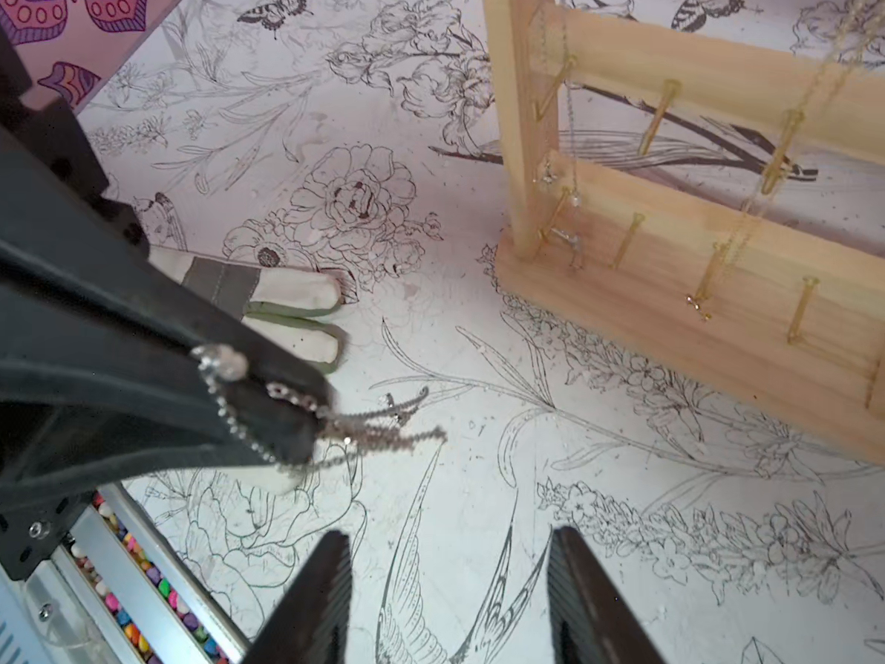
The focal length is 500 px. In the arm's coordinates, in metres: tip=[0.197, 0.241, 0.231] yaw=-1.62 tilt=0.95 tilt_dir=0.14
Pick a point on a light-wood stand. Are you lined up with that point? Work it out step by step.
Light-wood stand: at (857, 379)
Where the gripper would land if it went straight down: (546, 547)
Error right in the picture ~ 0.174 m
Error up in the picture ~ 0.078 m
Picture right, in the arm's axes = (cos(yaw), sin(yaw)) = (cos(-1.62), sin(-1.62)) = (-0.049, -0.999)
Picture up, in the arm's axes = (-sin(yaw), cos(yaw)) = (0.999, -0.049)
Move = error right * picture right + error up * picture up = 0.174 * (-0.049, -0.999) + 0.078 * (0.999, -0.049) = (0.069, -0.178) m
Target = tip + move = (0.197, 0.241) + (0.069, -0.178) = (0.266, 0.063) m
Distance to move = sqrt(0.069**2 + (-0.178)**2) = 0.191 m
Lined up (within 0.02 m)? 0.191 >= 0.02, so no
